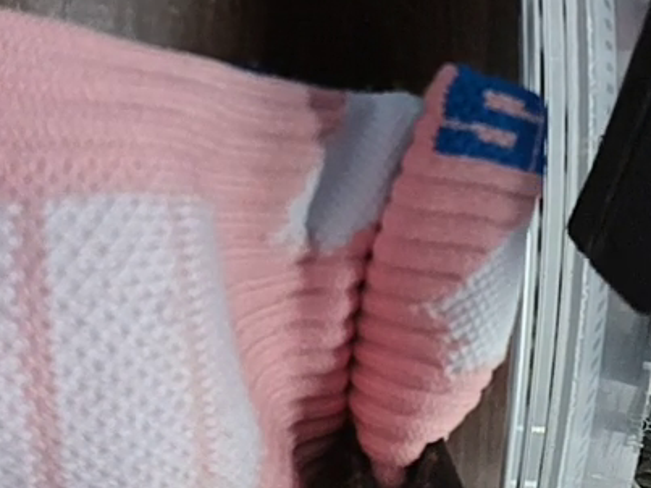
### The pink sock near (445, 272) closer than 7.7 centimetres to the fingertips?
yes

